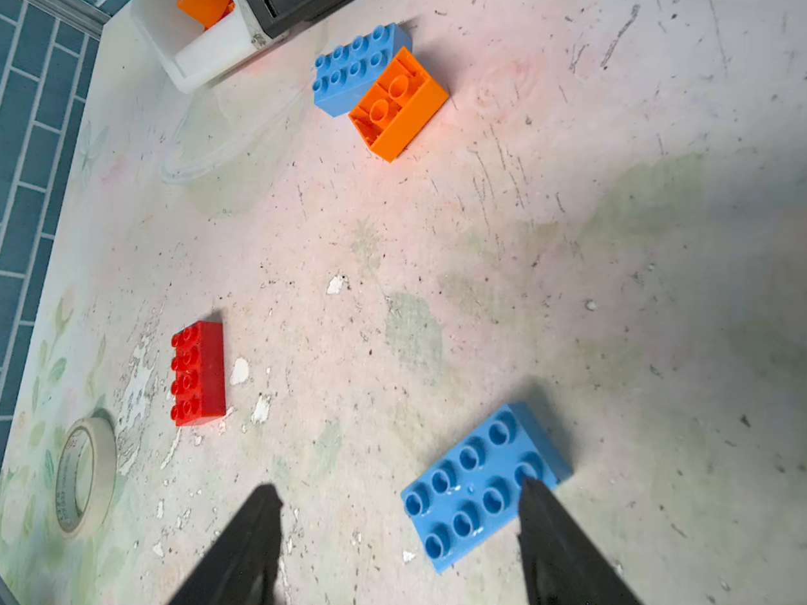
Query: The orange brick at (404, 97): how wide?
Result: 49 millimeters
Query: Report the depth value at the red lego at (198, 387).
Result: 300 millimeters
